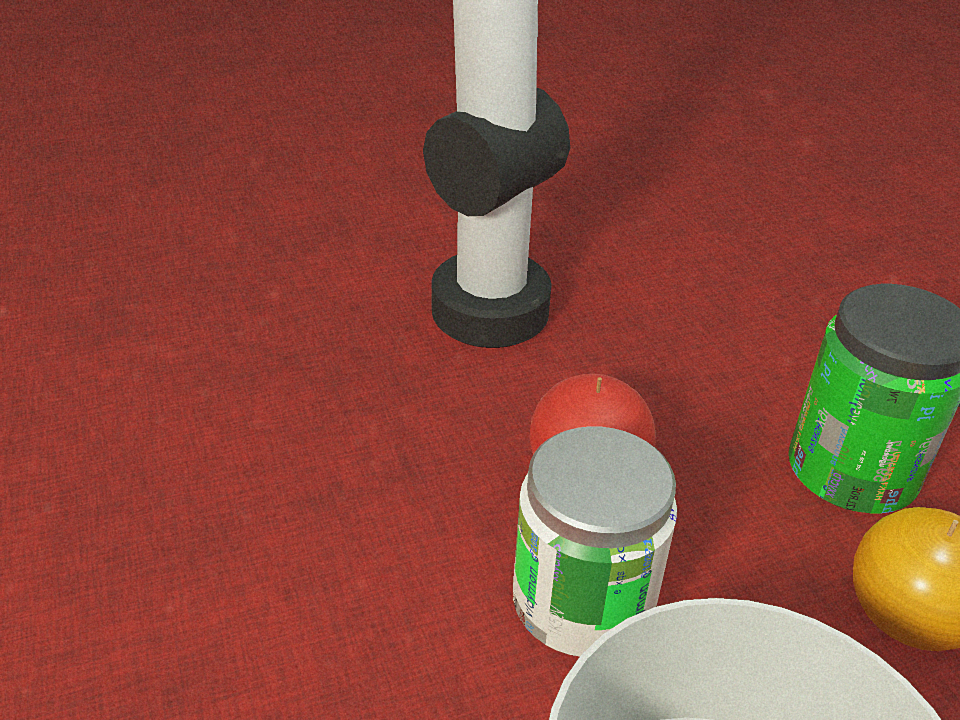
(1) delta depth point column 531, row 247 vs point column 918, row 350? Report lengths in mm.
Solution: Around 304 mm.
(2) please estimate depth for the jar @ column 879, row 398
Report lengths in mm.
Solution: Around 563 mm.
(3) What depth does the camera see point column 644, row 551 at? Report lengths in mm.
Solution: Around 484 mm.
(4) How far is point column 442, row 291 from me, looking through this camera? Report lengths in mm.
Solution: Around 739 mm.
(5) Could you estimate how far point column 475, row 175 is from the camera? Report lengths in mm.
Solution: Around 657 mm.
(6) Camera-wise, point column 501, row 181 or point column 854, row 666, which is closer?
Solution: Point column 854, row 666.
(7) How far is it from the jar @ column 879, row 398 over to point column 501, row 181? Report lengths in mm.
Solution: Around 269 mm.
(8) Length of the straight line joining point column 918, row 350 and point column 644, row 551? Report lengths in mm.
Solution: Around 203 mm.
